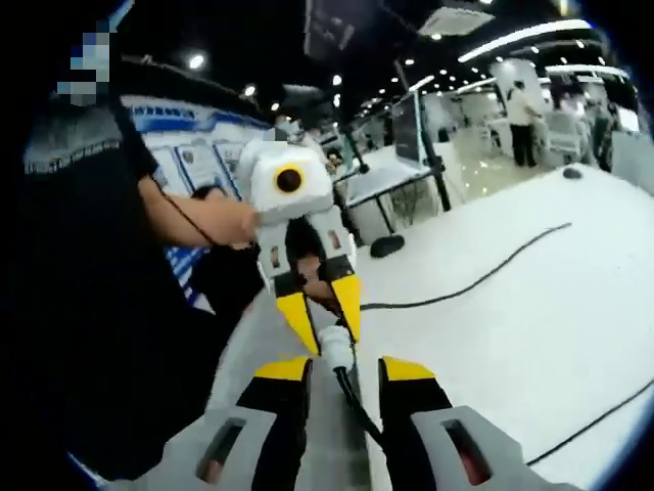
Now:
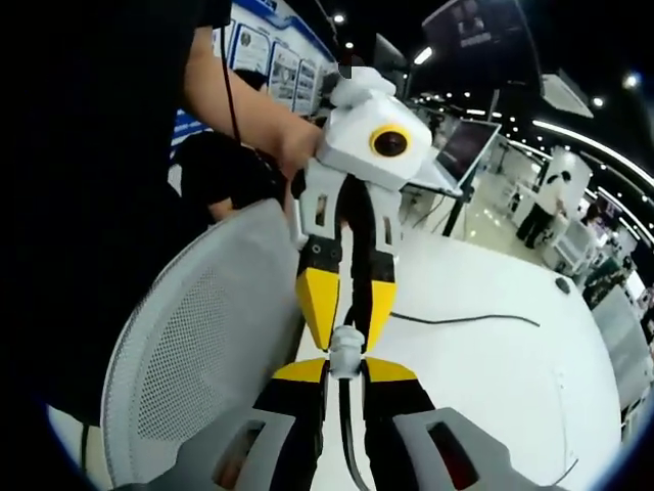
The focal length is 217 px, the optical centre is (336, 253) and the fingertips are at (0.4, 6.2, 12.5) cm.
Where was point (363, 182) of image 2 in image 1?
[303, 218]
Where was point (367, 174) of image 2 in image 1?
[297, 211]
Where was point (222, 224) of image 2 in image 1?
[242, 318]
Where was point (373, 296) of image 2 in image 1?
[337, 294]
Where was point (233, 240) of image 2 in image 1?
[258, 328]
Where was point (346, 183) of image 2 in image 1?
[290, 227]
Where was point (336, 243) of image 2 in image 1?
[293, 272]
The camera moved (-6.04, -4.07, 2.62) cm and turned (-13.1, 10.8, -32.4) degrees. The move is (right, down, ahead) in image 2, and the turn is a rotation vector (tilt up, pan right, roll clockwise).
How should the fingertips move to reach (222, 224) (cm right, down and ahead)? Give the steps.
Same point in image 1: (242, 318)
Lens distortion: small
Corrected for the turn = (242, 318) rotated by (13.1, -10.8, 32.4) degrees = (183, 196)
Disparity in x = 183 - 222 = -39 px
Pixels from centre = 183 - 336 = -153 px
Depth = (focal length * move right - pixels from centre * move ahead) / disparity = (217 * (-6.04) - (-153) * 2.62) / (-39) = (-1310.68 - (-400.86)) / (-39) = -909.82 / (-39) = 23.3 cm
Right of the camera ~ -13.7 cm
Down from the camera ~ -3.5 cm
From the fingertips = (right, down, depth) - fingertips = (-13.7, -3.5, 23.3) - (0.4, 6.2, 12.5) = (-14.1, -9.7, 10.8) cm
Between the fingers? no
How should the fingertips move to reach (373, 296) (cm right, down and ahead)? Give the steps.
Same point in image 1: (337, 294)
Lens distortion: small
Corrected for the turn = (337, 294) rotated by (13.1, -10.8, 32.4) degrees = (289, 229)
Disparity in x = 289 - 373 = -84 px
Pixels from centre = 289 - 336 = -47 px
Depth = (focal length * move right - pixels from centre * move ahead) / disparity = (217 * (-6.04) - (-47) * 2.62) / (-84) = (-1310.68 - (-123.14)) / (-84) = -1187.54 / (-84) = 14.1 cm
Right of the camera = (x - centre x) * depth / focal length = (373 - 336) * 14.1 / 217 = 2.4 cm
Down from the camera = (y - centre y) * depth / focal length = (296 - 253) * 14.1 / 217 = 2.8 cm
From the fingertips = (right, down, depth) - fingertips = (2.4, 2.8, 14.1) - (0.4, 6.2, 12.5) = (2.0, -3.4, 1.6) cm
Between the fingers? no
